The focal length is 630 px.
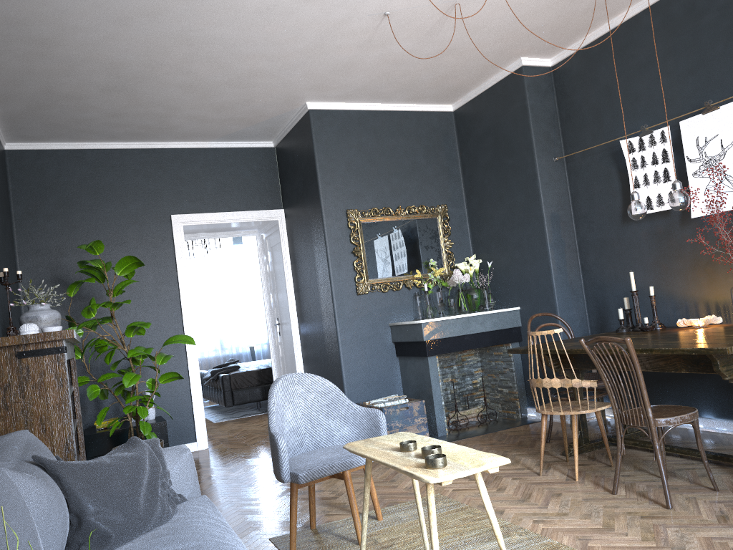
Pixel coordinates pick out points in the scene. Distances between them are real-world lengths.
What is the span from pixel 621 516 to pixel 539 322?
2580mm

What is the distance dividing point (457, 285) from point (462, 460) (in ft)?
13.3

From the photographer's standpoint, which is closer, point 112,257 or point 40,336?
point 40,336

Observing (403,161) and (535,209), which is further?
(403,161)

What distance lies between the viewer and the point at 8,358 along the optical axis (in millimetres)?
2731

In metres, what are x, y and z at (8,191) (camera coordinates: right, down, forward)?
(-3.17, -0.83, 5.62)

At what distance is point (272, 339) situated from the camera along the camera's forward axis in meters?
7.40

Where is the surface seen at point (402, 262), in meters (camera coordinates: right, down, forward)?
(0.33, -0.21, 5.84)

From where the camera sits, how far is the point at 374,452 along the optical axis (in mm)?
2404

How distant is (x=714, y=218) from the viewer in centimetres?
366

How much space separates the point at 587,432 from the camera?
4167 millimetres

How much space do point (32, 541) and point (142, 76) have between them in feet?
13.0

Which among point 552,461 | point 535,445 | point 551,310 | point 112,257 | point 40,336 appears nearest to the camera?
point 40,336

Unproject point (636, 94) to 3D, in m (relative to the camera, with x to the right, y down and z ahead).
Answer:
(1.95, -1.38, 4.60)

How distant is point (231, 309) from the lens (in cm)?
1081

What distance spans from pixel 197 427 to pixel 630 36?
4951 mm

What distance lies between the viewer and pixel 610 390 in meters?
3.19

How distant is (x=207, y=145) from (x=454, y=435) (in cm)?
370

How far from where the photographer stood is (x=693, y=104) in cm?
418

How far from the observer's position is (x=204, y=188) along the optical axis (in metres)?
6.34

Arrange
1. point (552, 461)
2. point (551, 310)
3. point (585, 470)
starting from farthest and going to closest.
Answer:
point (551, 310)
point (552, 461)
point (585, 470)

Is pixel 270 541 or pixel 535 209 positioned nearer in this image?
pixel 270 541

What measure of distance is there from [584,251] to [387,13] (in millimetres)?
2485
